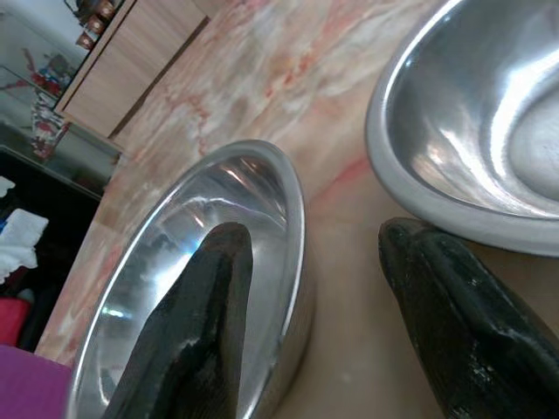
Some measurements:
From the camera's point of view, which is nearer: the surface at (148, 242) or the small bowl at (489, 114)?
small bowl at (489, 114)
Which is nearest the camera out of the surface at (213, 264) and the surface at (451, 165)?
surface at (213, 264)
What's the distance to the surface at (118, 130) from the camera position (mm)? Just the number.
1180
